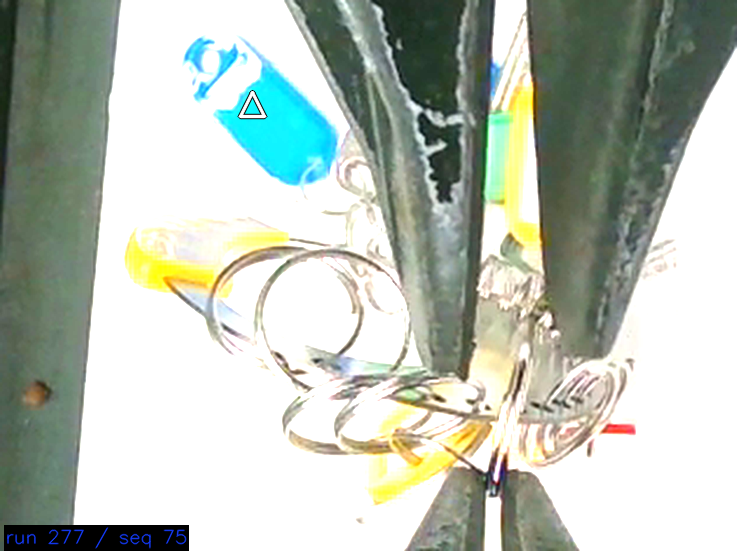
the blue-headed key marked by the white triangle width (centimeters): 2.4
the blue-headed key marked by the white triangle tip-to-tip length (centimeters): 5.1
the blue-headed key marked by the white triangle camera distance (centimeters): 27.4
